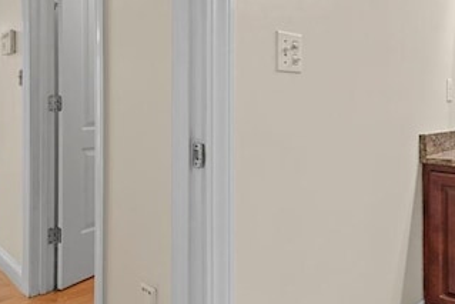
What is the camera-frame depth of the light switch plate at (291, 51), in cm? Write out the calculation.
Edge pixels: (289, 31), (288, 72)
Real span across the line of sight ≈ 12.1 cm
Apparent span = sqrt((289 - 288)^2 + (72 - 31)^2) = 41 px
Focal length ≈ 400 px
Depth = focal length * real span / apparent span = 400 * 12.1 / 41 = 118.0 cm
